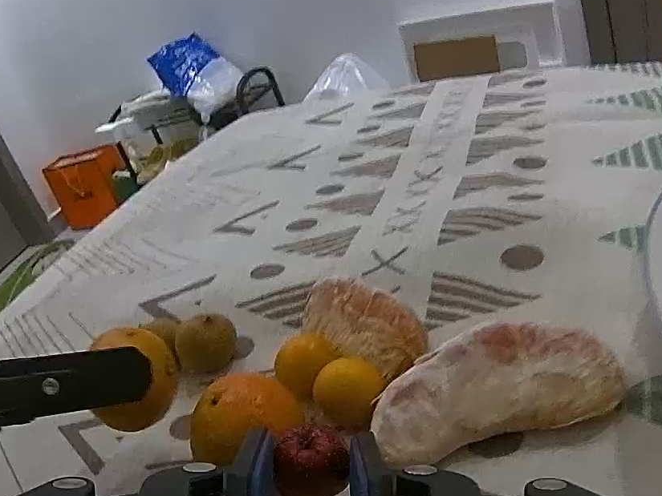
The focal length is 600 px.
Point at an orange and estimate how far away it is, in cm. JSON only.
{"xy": [233, 405], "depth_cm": 19.5}
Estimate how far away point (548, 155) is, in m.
0.319
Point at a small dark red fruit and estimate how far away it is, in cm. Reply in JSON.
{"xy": [309, 462], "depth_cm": 13.1}
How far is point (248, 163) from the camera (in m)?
0.467
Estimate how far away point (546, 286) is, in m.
0.235
